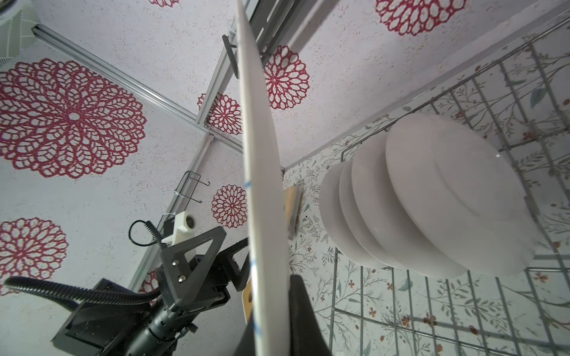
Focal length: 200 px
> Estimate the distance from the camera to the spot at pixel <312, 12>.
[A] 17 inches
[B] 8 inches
[A] 17 inches
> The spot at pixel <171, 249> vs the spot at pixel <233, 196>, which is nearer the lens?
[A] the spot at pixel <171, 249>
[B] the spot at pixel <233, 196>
[A] the spot at pixel <171, 249>
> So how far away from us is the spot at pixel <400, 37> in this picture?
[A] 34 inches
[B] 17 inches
[B] 17 inches
